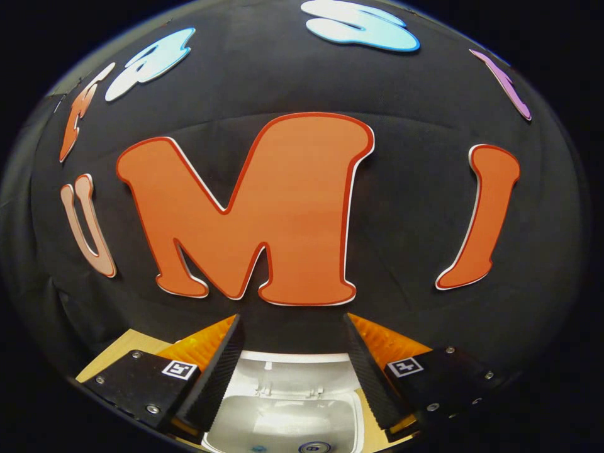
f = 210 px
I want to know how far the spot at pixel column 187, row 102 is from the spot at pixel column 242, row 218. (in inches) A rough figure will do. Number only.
7

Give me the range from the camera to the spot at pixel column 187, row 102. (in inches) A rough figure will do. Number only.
6

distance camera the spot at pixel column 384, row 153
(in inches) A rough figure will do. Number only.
7

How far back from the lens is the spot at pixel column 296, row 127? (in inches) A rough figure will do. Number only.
7

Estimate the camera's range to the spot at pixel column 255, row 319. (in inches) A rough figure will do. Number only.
12

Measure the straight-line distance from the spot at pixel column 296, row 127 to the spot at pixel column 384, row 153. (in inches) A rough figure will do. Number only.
4

